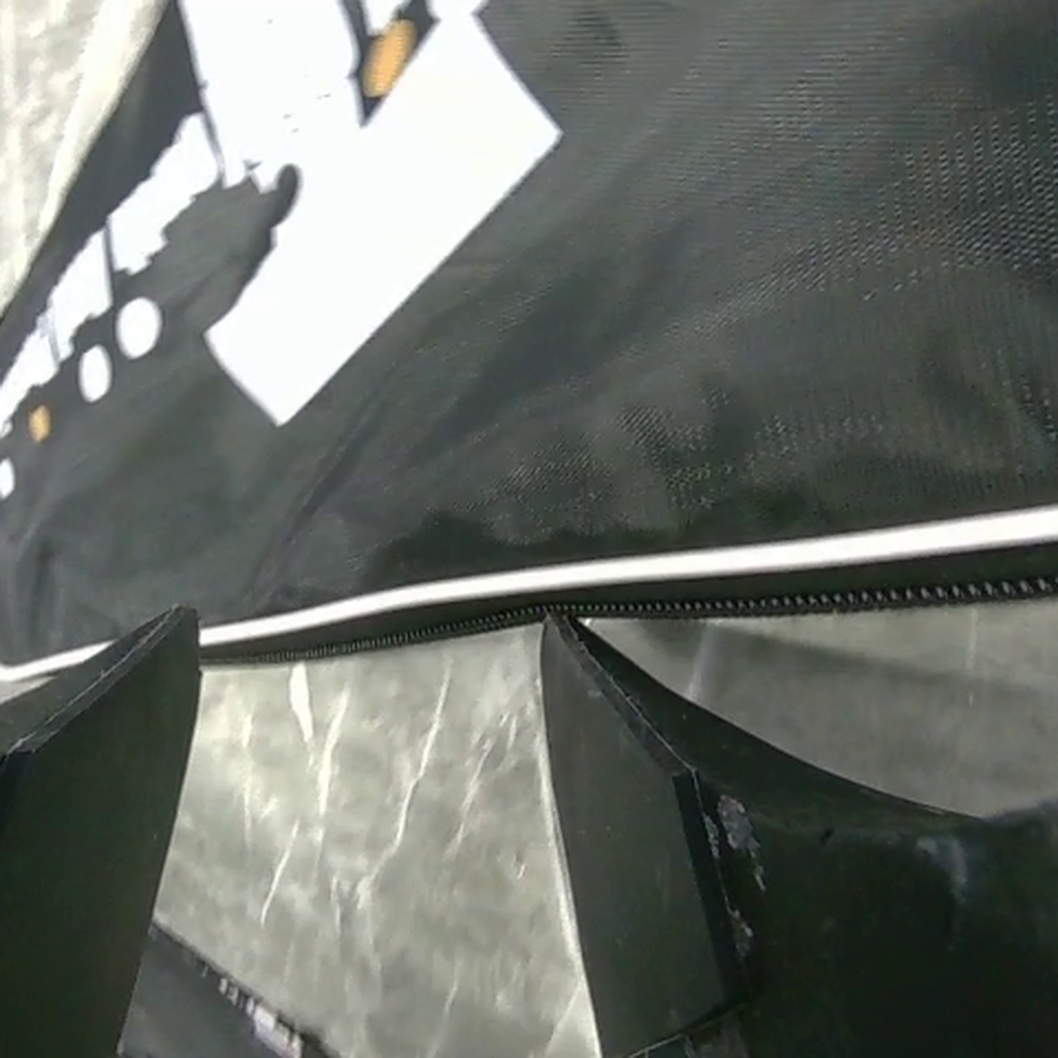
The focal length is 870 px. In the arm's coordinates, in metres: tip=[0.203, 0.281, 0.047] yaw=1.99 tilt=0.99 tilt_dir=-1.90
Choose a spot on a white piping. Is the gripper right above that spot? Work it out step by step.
White piping: at (1048, 523)
Where the gripper would land: (445, 606)
Offset right in the picture: about 0.086 m
Offset up in the picture: about 0.032 m
Picture right, in the arm's axes = (cos(yaw), sin(yaw)) = (cos(1.99), sin(1.99)) = (-0.407, 0.913)
Picture up, in the arm's axes = (-sin(yaw), cos(yaw)) = (-0.913, -0.407)
Move = offset right * picture right + offset up * picture up = 0.086 * (-0.407, 0.913) + 0.032 * (-0.913, -0.407) = (-0.064, 0.065) m
Target = tip + move = (0.203, 0.281) + (-0.064, 0.065) = (0.139, 0.346) m
Distance to move = sqrt((-0.064)^2 + 0.065^2) = 0.091 m
Lined up (within 0.02 m)? 0.091 >= 0.02, so no
